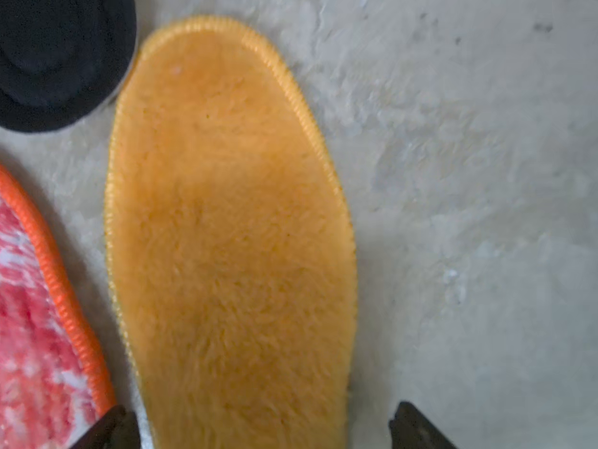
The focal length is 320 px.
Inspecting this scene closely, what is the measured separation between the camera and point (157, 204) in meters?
0.101

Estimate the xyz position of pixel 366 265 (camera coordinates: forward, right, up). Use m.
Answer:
(0.112, 0.022, -0.013)

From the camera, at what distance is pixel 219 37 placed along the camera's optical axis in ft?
0.334

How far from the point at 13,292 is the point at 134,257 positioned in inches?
1.58

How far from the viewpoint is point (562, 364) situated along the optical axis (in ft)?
0.385

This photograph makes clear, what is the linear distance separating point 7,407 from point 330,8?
16.3cm

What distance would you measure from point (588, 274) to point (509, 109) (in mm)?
57

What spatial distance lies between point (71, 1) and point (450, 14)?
12.4 cm

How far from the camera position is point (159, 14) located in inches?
4.22

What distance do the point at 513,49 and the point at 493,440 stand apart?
12.2cm

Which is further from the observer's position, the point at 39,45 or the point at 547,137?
the point at 547,137

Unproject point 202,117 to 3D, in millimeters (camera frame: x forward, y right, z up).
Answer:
(102, -31, 32)

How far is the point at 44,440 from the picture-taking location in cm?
9.2

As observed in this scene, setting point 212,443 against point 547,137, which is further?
point 547,137

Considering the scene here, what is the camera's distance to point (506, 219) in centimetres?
11.7

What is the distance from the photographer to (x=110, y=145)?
0.332 feet

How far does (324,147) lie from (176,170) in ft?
0.159

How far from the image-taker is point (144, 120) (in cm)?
10.0

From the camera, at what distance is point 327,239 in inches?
4.16

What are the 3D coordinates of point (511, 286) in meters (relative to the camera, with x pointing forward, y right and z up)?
(0.116, 0.070, -0.020)
